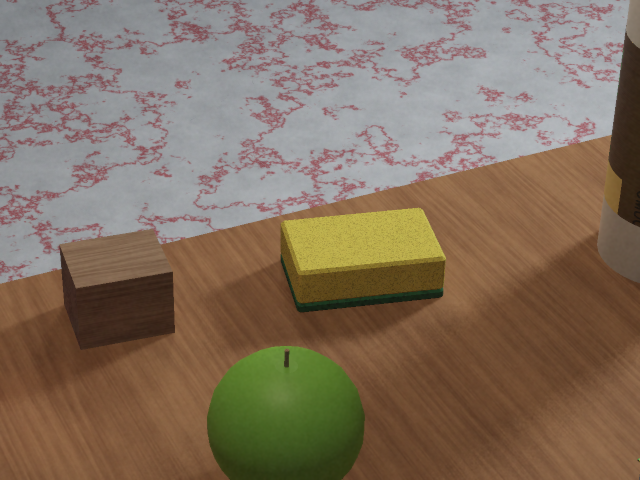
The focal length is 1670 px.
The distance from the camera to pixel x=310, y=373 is 85 centimeters.
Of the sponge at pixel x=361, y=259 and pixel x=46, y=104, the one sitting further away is pixel x=46, y=104.
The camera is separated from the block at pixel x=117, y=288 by 96 centimeters.
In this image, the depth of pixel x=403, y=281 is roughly 102 centimeters.
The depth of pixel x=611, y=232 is 105 centimeters.
